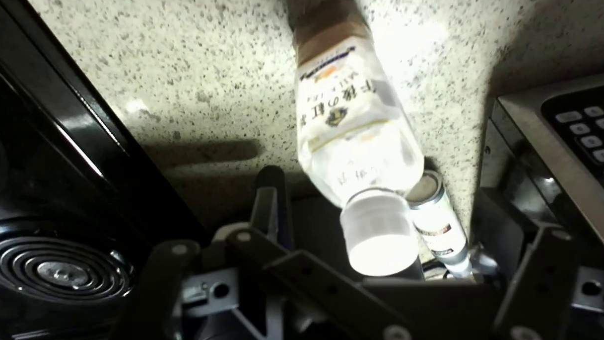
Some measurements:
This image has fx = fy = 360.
Q1. How much further away from here is the spot at x=345, y=44 than the bottle at pixel x=354, y=112?
A1. Around 3.8 centimetres

Q2. The spot at x=332, y=297: less than 6 centimetres from camera? True or false?
A2. False

Q3. Which one's further back, the spot at x=561, y=14 or the white canister at pixel x=437, y=225?
A3. The white canister at pixel x=437, y=225

Q4. Checking: how far is the spot at x=296, y=210 from my camera right now?
A4. Around 42.9 centimetres

Q5. What depth would a depth sensor at the camera report for the spot at x=328, y=147?
A5. Around 19.2 centimetres

Q6. The spot at x=581, y=112 is how far from the camera?
A6. Around 28.2 centimetres

Q7. the depth at the spot at x=3, y=23?
A7. Around 26.5 centimetres

Q8. Straight-line distance, the spot at x=332, y=297 to the white canister at pixel x=437, y=225?
A8. Around 37.1 centimetres

